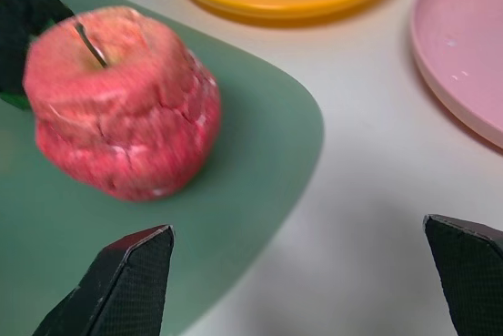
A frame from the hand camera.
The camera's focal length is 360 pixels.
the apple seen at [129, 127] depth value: 0.127 meters.
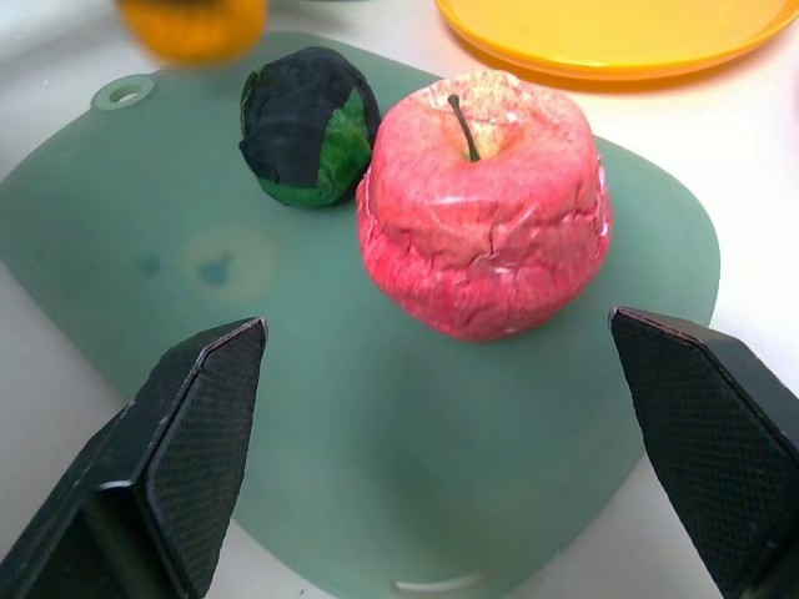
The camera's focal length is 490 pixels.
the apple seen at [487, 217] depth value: 0.120 meters.
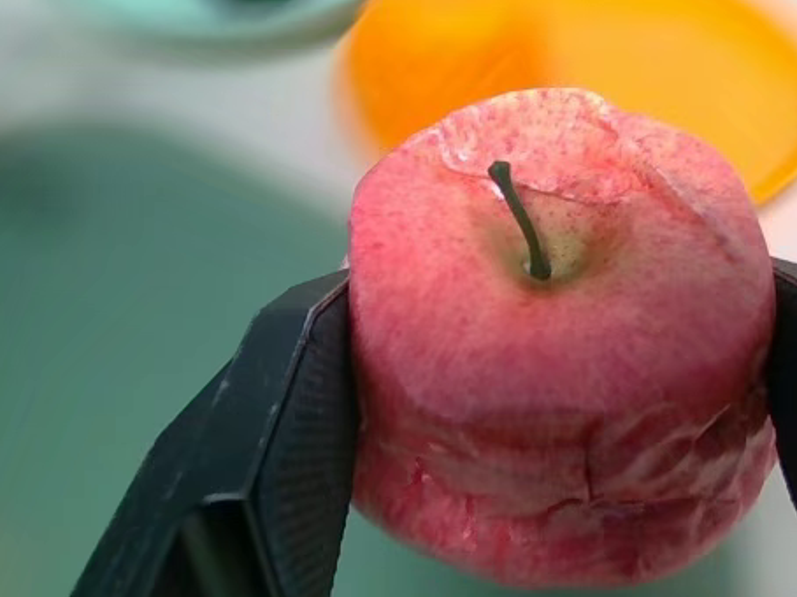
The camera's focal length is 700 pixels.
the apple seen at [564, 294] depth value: 0.081 meters.
